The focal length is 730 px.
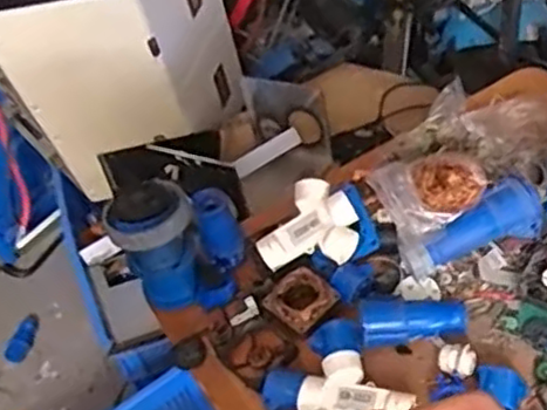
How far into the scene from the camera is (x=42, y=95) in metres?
1.521

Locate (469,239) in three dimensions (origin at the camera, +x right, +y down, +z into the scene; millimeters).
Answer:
(278, 49, 1003)

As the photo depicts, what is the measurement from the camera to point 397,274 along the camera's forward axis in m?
1.035

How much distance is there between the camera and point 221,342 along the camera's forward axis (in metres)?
1.041

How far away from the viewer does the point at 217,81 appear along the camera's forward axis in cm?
179.1

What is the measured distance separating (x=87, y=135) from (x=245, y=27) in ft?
2.004

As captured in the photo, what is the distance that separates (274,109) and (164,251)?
0.778 meters

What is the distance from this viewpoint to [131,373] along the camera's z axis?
1.637m

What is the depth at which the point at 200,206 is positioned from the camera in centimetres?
103.2

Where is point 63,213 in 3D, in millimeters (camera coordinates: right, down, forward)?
(-524, 31, 2005)

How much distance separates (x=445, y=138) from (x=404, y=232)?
298mm

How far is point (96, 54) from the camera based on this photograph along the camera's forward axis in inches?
57.63

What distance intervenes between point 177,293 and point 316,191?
24.8 centimetres

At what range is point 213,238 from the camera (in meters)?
1.049

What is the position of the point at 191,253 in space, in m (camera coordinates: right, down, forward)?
(-0.108, 0.070, 1.041)

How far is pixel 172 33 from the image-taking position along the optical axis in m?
1.522
